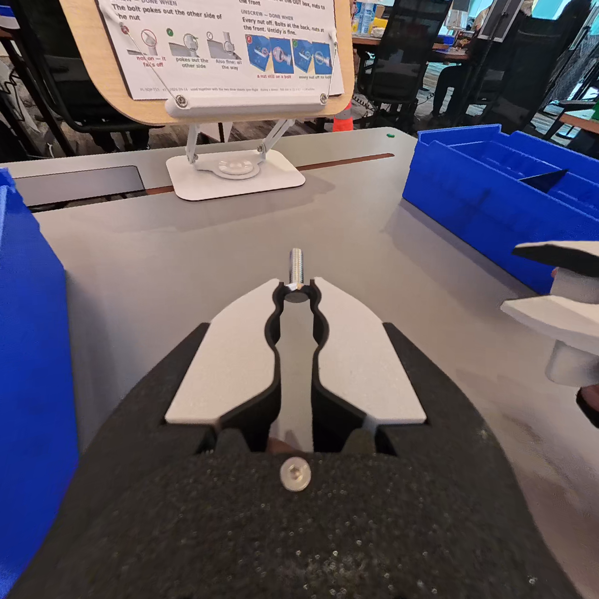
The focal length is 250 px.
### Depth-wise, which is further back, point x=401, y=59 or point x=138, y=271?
Point x=401, y=59 is the more distant one.

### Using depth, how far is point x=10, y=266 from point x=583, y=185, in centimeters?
Straight line: 68cm.

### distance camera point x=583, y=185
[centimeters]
39cm or so.

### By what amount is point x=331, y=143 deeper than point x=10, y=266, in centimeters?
Approximately 45cm.

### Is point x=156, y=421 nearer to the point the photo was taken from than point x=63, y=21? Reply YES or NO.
YES

